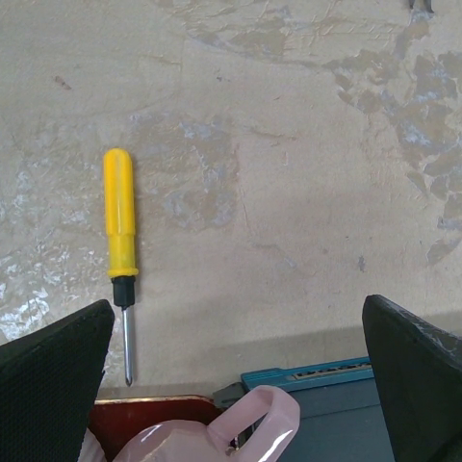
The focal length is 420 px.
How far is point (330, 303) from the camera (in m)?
0.290
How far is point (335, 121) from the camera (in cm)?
30.5
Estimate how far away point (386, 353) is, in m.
0.121
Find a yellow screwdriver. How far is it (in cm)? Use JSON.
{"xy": [118, 178], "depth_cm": 25.8}
